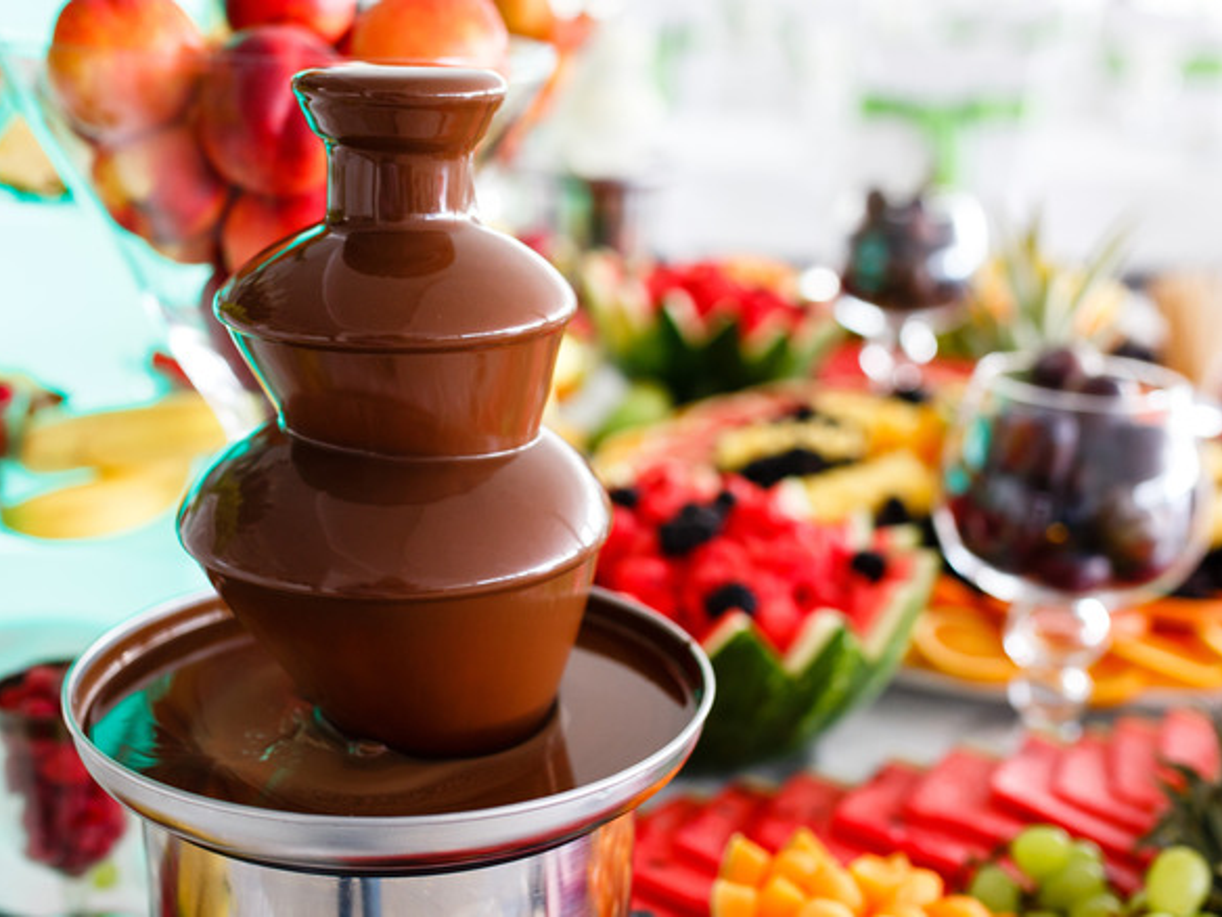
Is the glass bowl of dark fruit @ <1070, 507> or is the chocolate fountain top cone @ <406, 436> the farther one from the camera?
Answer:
It would be the glass bowl of dark fruit.
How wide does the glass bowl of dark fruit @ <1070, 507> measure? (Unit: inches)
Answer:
Just about 6.0 in.
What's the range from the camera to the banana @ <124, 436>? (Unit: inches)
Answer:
It's 46.8 in away.
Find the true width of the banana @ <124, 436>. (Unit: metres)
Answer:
About 0.035 m.
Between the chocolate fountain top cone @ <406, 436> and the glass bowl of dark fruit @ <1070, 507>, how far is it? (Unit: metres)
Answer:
approx 0.524 m
